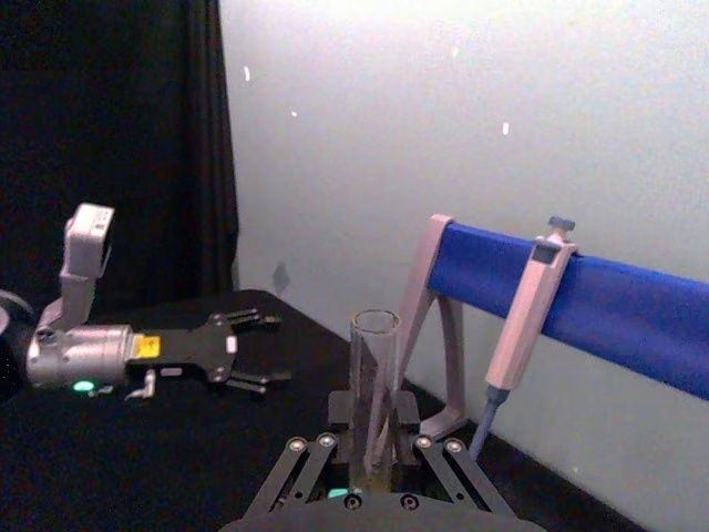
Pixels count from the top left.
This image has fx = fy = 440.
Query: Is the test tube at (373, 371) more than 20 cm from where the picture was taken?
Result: No.
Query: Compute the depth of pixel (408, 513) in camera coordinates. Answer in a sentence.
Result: I'd estimate 9.8 cm.
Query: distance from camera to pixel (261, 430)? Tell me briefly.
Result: Looks like 51.6 cm.
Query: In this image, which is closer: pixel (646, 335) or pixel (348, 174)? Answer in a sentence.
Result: That's pixel (646, 335).
